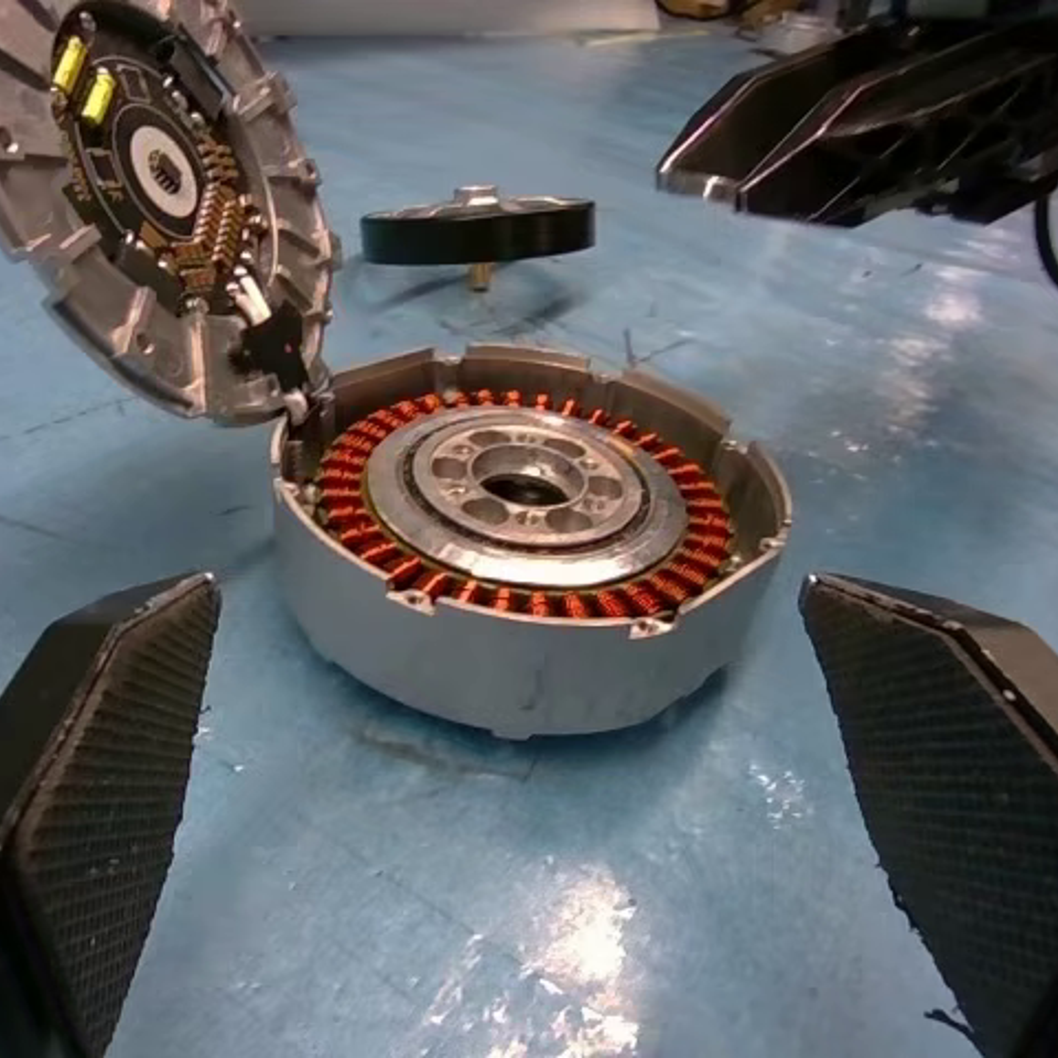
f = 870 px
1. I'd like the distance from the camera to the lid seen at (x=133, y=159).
About 14.3 centimeters.
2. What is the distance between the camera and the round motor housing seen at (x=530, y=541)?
Looks like 14.3 centimeters.
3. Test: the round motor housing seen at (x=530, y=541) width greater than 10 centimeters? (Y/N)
N.
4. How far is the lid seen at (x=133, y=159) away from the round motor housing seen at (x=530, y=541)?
I'd say 9.2 centimeters.
